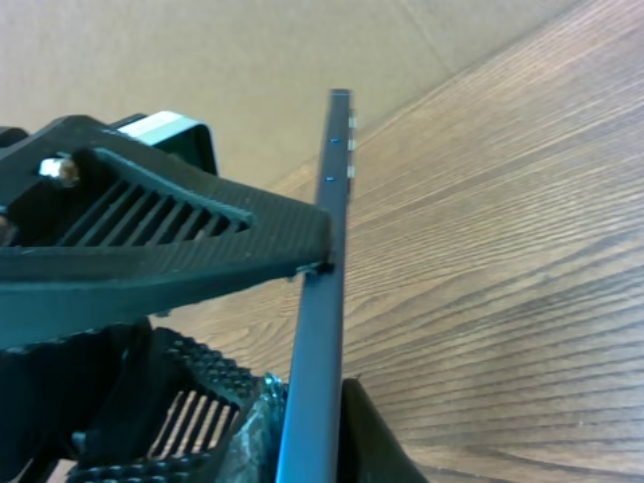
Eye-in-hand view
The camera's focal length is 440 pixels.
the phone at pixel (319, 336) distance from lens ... 7 cm
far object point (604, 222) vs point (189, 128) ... point (604, 222)
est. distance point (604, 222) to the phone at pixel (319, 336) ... 26 cm
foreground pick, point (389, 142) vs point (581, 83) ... point (581, 83)
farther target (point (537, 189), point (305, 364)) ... point (537, 189)
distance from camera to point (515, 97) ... 38 cm
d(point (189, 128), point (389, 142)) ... 35 cm
